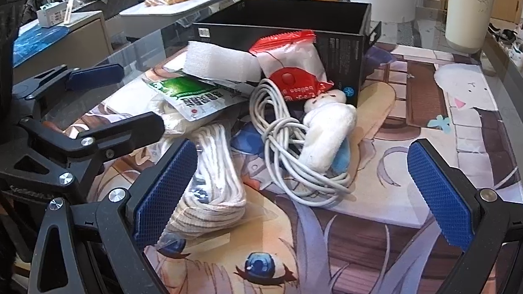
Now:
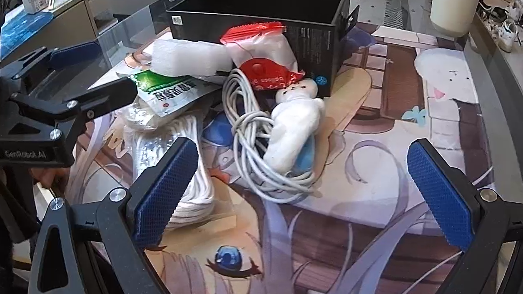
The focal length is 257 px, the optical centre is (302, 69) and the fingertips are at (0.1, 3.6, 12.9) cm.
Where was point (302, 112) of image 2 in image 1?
[338, 113]
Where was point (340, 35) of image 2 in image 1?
[365, 48]
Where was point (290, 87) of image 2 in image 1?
[319, 96]
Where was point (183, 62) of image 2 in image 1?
[218, 65]
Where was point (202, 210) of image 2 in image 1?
[233, 214]
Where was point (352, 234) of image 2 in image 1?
[390, 236]
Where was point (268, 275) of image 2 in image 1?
[303, 281]
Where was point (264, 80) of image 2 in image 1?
[294, 91]
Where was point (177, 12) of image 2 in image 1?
[204, 24]
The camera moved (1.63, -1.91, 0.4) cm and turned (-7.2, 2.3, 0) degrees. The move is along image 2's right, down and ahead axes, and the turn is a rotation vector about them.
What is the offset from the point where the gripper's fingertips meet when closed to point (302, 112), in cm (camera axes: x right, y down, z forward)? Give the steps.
Same point in image 1: (338, 113)
Lens distortion: small
With the camera's turn undone = (338, 113) rotated by (7.2, -2.3, 0) degrees = (327, 80)
Disparity in y = 80 − 112 = -32 px
Pixels from centre = 80 − 69 = 11 px
Depth = (focal length × move down − pixels from centre × move ahead) ÷ disparity = (257 × (-1.91) − 11 × 0.4) ÷ (-32) = (-490.87 − 4.4) ÷ (-32) = -495.27 ÷ (-32) = 15.5 cm
Right of the camera = (x − centre x) × depth ÷ focal length = (302 − 302) × 15.5 ÷ 257 = 0.0 cm
Down from the camera = (y − centre y) × depth ÷ focal length = (112 − 69) × 15.5 ÷ 257 = 2.6 cm
From the fingertips = (right, down, depth) − fingertips = (0.0, 2.6, 15.5) − (0.1, 3.6, 12.9) = (-0.1, -1.0, 2.6) cm
Between the fingers? no
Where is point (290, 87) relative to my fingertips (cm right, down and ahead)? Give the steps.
Same point in image 1: (319, 96)
Lens distortion: small
With the camera's turn undone = (319, 96) rotated by (7.2, -2.3, 0) degrees = (309, 64)
Disparity in y = 64 − 87 = -23 px
Pixels from centre = 64 − 69 = -5 px
Depth = (focal length × move down − pixels from centre × move ahead) ÷ disparity = (257 × (-1.91) − (-5) × 0.4) ÷ (-23) = (-490.87 − (-2)) ÷ (-23) = -488.87 ÷ (-23) = 21.3 cm
Right of the camera = (x − centre x) × depth ÷ focal length = (290 − 302) × 21.3 ÷ 257 = -1.0 cm
Down from the camera = (y − centre y) × depth ÷ focal length = (87 − 69) × 21.3 ÷ 257 = 1.5 cm
From the fingertips = (right, down, depth) − fingertips = (-1.0, 1.5, 21.3) − (0.1, 3.6, 12.9) = (-1.1, -2.1, 8.4) cm
Between the fingers? no
